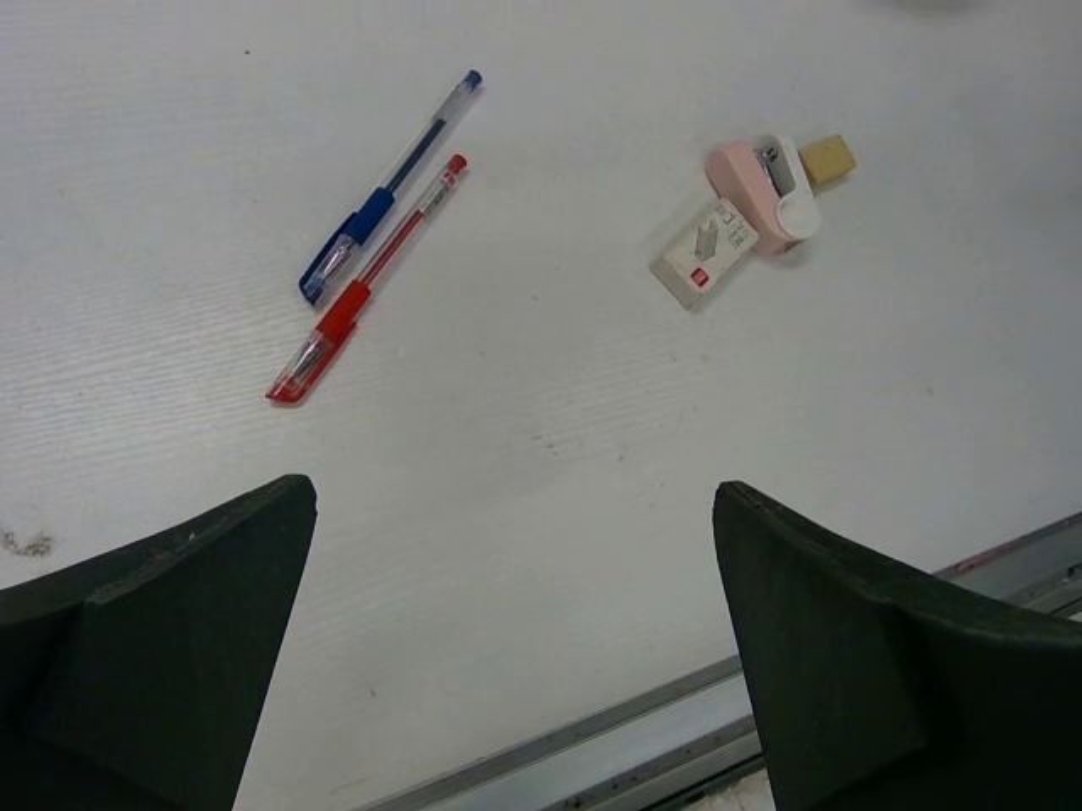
Compared with 54 millimetres, is the white eraser near column 712, row 245 narrower?
A) Yes
B) No
A

When the white eraser near column 712, row 245 is moved to the blue pen near column 359, row 227, does it go right or left in the photo?
A) right
B) left
B

Toward which side of the frame must the white eraser near column 712, row 245 be moved to get to the red pen near column 335, row 325? Choose left or right.
A) left
B) right
A

